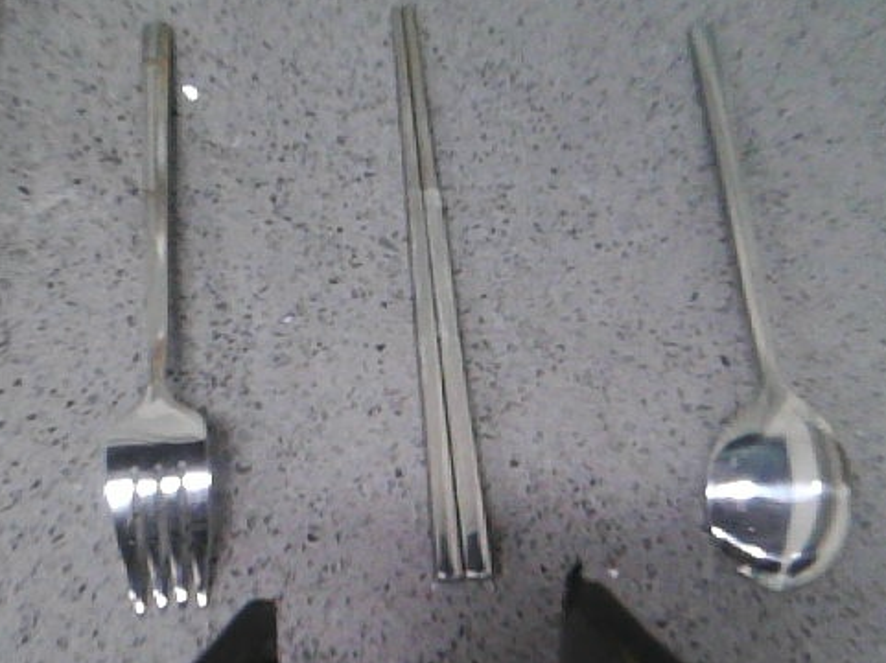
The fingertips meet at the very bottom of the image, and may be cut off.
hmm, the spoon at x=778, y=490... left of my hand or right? Right
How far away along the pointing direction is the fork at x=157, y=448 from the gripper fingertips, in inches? Around 4.2 in
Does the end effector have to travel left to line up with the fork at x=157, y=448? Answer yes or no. Yes
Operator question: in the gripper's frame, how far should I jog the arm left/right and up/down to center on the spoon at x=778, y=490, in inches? 3.6 in to the right, then 1.2 in down
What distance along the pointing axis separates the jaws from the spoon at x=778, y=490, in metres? Around 0.113 m
